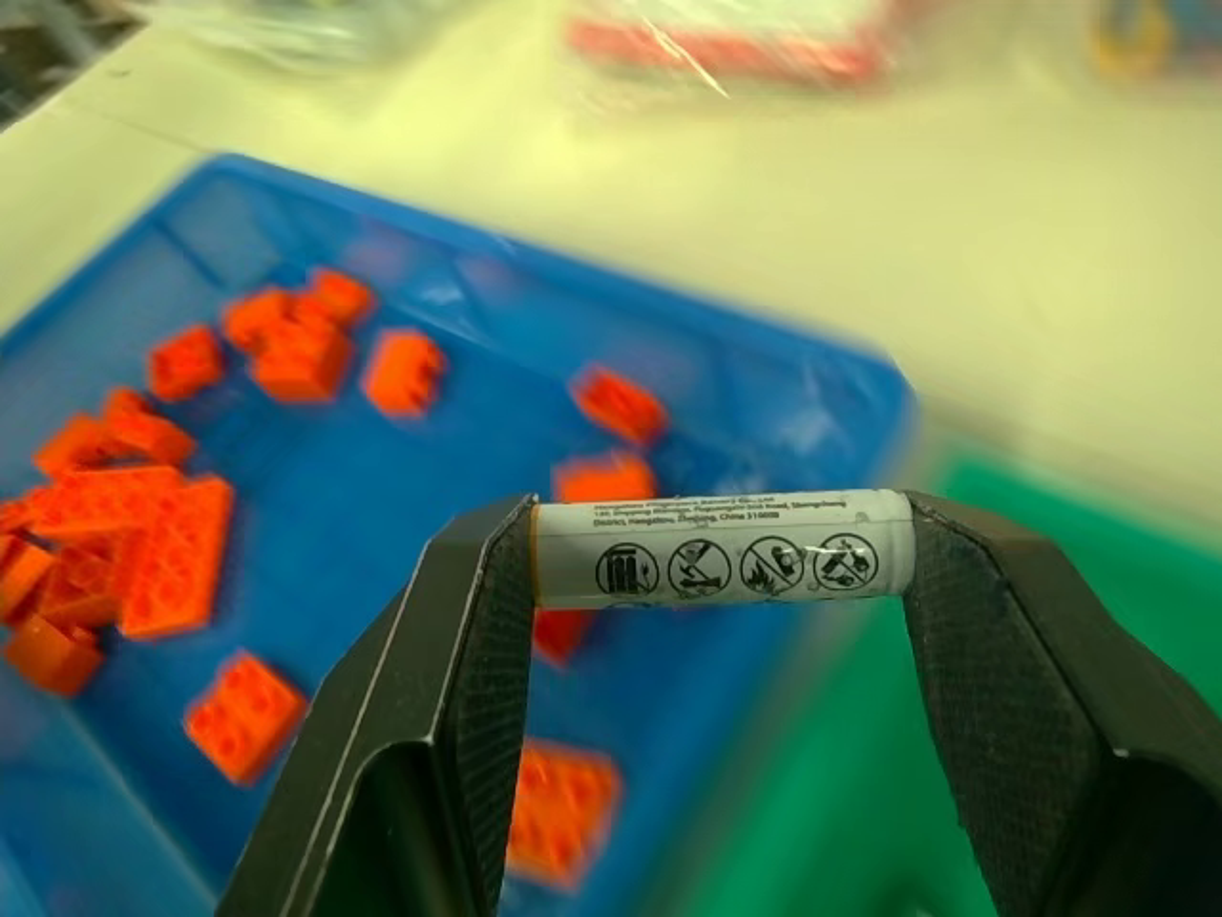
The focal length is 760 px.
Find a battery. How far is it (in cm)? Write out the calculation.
Position in the image: (720, 547)
Edges: (536, 559), (914, 541)
Size in pixels = √((914 − 536)² + (559 − 541)²) = 378 px
Real size ≈ 4.7 cm
Distance from the camera = focal length × real size ÷ size in pixels = 760 × 4.7 ÷ 378 = 9.4 cm
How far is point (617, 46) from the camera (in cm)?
36.6
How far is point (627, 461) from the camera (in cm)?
24.4
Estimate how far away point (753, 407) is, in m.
0.225
